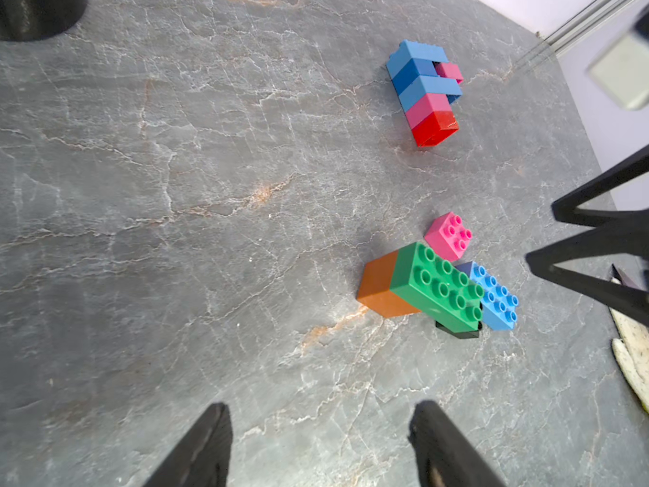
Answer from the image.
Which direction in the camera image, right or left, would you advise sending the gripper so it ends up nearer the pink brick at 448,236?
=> right
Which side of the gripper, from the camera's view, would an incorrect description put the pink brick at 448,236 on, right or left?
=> left
